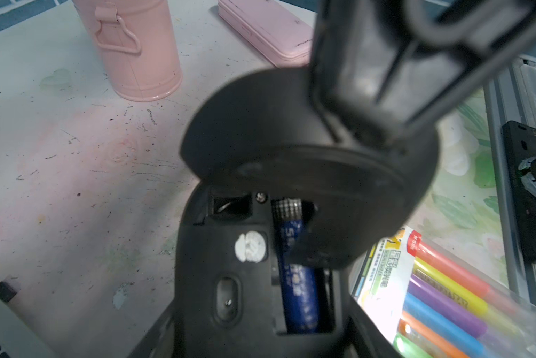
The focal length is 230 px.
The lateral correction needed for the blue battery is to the right.
